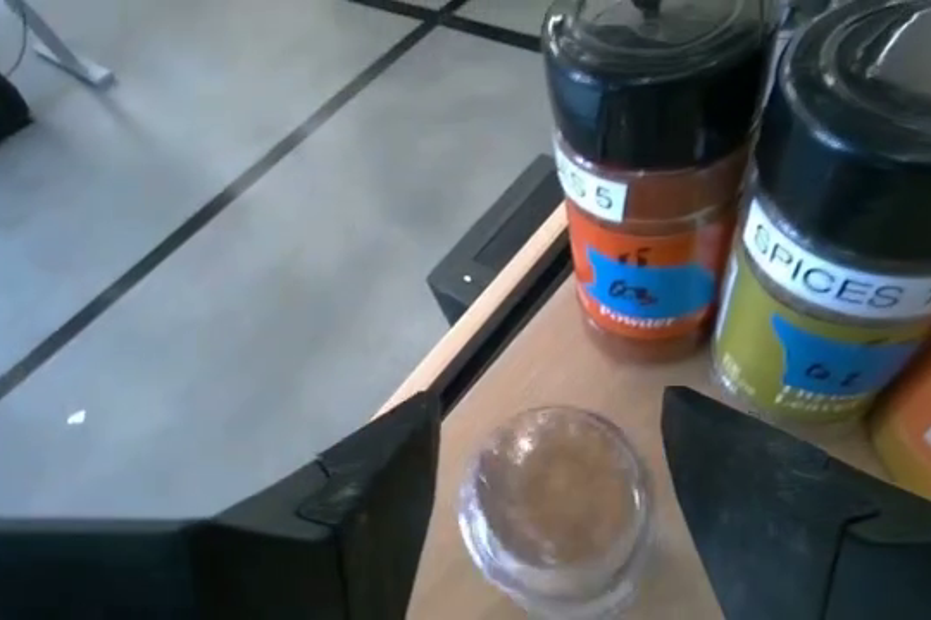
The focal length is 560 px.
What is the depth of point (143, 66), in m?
2.25
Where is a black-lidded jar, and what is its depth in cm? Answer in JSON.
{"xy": [900, 181], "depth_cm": 7.8}
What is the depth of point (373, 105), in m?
1.76
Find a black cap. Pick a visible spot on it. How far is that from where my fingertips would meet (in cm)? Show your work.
Where the fingertips would meet: at (555, 412), depth ≈ 11.0 cm
Black cap: at (656, 62), depth ≈ 9.4 cm
Forward = object depth - fingertip depth = 9.4 - 11.0 = -1.6 cm
Right of the fingertips ≈ 1.6 cm
Down from the fingertips ≈ -6.2 cm
Straight-line distance = sqrt(forward^2 + right^2 + down^2) = sqrt((-1.6)^2 + 1.6^2 + (-6.2)^2) = 6.6 cm
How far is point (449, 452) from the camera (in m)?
0.17
